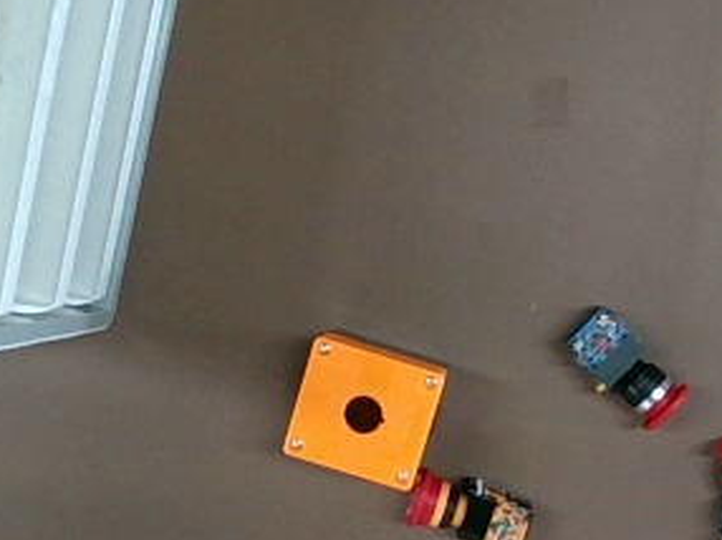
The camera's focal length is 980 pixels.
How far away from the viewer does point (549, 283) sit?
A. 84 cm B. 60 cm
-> B. 60 cm
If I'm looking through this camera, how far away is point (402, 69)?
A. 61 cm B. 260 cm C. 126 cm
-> A. 61 cm
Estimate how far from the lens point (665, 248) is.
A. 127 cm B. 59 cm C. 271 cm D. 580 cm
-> B. 59 cm
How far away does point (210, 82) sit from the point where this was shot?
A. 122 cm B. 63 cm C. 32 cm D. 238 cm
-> B. 63 cm
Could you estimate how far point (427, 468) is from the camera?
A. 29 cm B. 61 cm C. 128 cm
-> B. 61 cm
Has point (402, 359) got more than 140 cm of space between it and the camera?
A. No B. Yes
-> A. No
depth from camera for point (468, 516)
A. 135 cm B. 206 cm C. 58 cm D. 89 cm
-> C. 58 cm
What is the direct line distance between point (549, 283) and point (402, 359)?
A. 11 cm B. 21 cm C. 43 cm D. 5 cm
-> A. 11 cm
